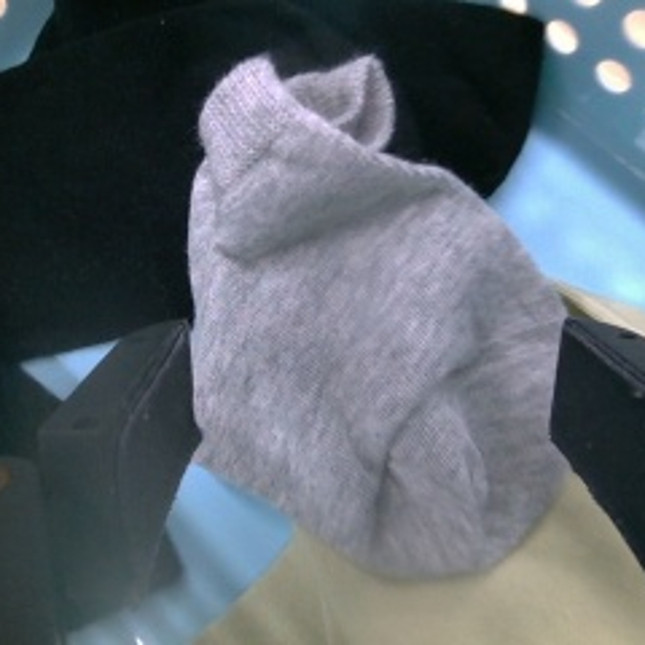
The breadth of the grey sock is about 7.7 cm.
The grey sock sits 11.5 cm from the camera.
